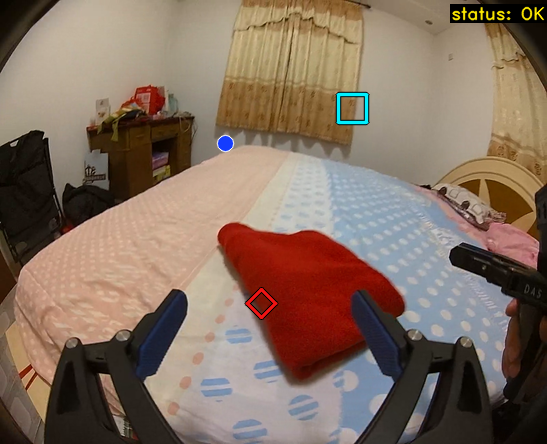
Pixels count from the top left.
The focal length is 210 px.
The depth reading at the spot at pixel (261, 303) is 22.0 centimeters.
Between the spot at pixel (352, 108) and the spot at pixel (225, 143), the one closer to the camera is the spot at pixel (352, 108).
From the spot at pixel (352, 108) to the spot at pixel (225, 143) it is 149.7 centimeters.
